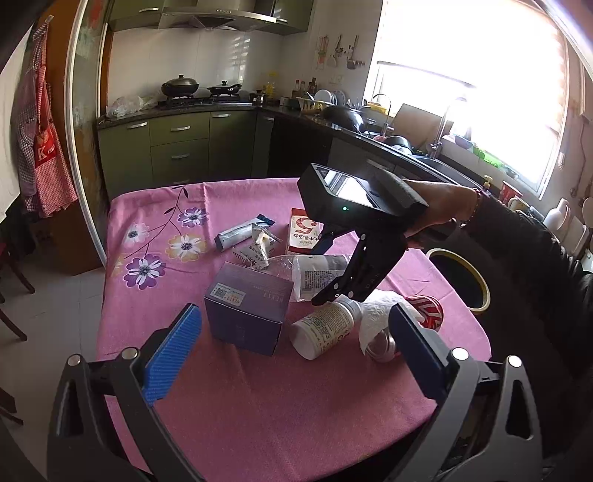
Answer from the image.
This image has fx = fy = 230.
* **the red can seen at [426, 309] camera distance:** 10 inches
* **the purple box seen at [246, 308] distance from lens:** 8 inches
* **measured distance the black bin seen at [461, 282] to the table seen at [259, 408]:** 25 inches
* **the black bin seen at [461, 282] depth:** 21 inches
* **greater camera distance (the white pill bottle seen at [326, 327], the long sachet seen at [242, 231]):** the long sachet
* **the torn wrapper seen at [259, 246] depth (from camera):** 13 inches
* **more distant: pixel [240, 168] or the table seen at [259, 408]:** pixel [240, 168]
